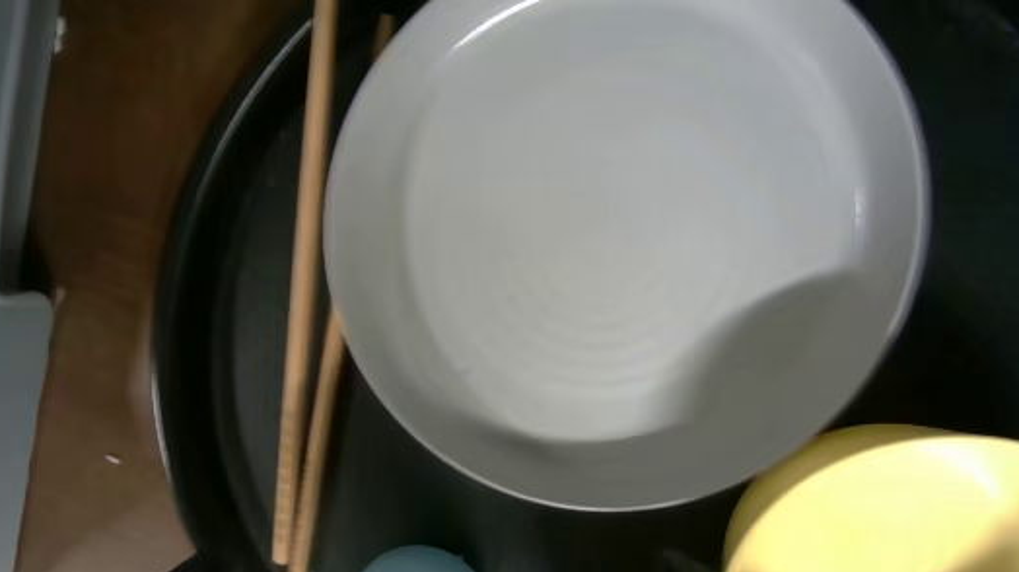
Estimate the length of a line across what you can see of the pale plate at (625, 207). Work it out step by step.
True size: about 18.7 cm
Edge pixels: (325, 254), (920, 254)
Apparent size = 920 - 325 = 595 px
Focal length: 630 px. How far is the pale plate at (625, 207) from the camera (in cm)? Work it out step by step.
Distance from the camera = focal length * true size / apparent size = 630 * 18.7 / 595 = 19.8 cm
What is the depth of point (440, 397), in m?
0.240
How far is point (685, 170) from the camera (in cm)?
21.1
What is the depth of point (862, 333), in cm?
19.8
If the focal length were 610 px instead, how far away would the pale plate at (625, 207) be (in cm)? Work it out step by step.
Distance from the camera = focal length * true size / apparent size = 610 * 18.7 / 595 = 19.2 cm
